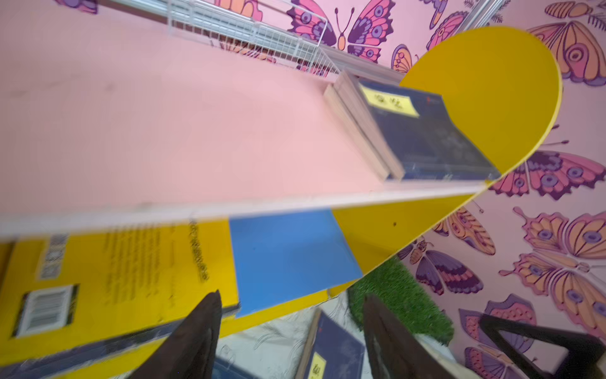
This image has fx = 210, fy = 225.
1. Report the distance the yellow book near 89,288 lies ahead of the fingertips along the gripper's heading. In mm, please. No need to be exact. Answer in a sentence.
The forward offset of the yellow book near 89,288 from the gripper's fingertips along the tool axis is 84 mm.
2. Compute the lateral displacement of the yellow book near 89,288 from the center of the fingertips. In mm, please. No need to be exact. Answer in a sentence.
To line the gripper up with the yellow book near 89,288, it needs to move 204 mm left.
